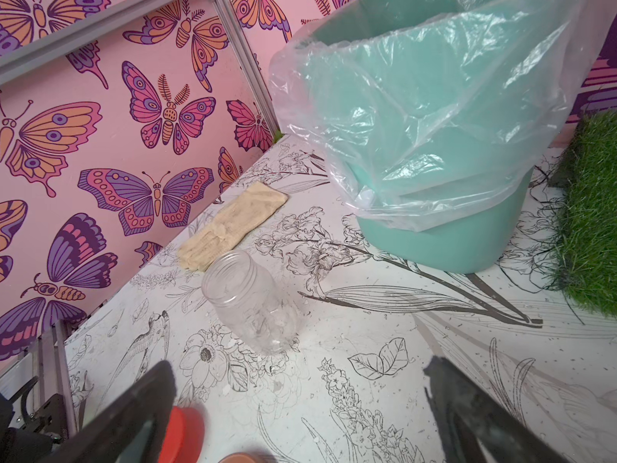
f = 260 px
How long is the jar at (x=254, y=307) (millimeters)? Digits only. 135
